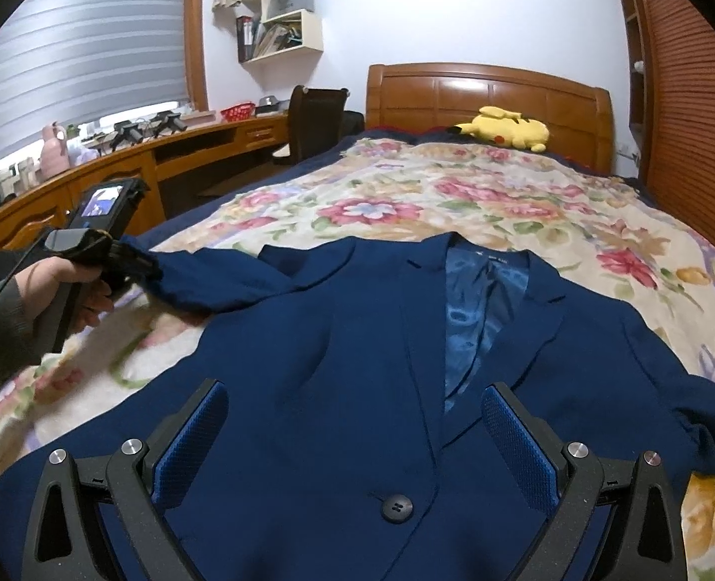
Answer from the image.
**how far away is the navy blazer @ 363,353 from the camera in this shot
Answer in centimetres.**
27.4 cm

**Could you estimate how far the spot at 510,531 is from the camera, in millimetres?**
125 mm

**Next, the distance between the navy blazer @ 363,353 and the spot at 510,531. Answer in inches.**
7.6 in

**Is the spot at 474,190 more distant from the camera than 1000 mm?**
no

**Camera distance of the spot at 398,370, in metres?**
0.254 m

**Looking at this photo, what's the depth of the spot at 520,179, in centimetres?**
98.3 cm

